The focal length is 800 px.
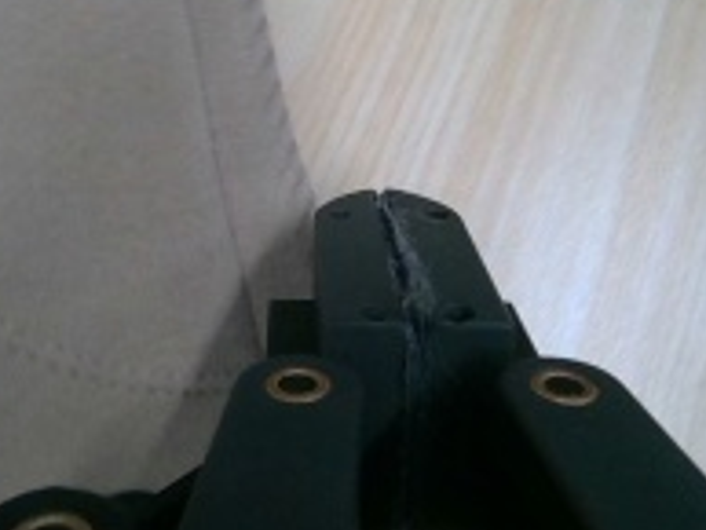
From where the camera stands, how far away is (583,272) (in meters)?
0.134

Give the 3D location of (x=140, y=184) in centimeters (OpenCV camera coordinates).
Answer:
(-2.9, -1.1, 10.5)

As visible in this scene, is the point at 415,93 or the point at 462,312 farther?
the point at 415,93

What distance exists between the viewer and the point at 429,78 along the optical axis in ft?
0.458

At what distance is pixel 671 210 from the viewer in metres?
0.140

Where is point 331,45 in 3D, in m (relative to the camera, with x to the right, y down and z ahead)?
(-0.004, -0.039, 0.138)

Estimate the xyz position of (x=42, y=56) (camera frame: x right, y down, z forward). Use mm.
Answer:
(-45, -30, 111)

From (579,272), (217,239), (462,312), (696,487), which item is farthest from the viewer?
(579,272)

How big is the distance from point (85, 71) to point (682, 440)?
0.107 meters

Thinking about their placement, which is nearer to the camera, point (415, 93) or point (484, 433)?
point (484, 433)

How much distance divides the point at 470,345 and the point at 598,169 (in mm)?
72

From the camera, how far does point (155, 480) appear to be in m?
0.092

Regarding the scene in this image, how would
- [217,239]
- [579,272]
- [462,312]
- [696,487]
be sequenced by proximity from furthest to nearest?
[579,272]
[217,239]
[462,312]
[696,487]

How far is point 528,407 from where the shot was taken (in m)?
0.071

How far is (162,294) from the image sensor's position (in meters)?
0.099

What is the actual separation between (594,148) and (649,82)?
0.76 inches

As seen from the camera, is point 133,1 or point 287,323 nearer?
point 287,323

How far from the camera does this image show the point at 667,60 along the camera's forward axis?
5.91 inches

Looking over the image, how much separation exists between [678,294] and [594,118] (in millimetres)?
34

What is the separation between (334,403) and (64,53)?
0.073 meters

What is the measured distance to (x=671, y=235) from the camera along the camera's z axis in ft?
0.456

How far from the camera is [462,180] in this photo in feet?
0.442
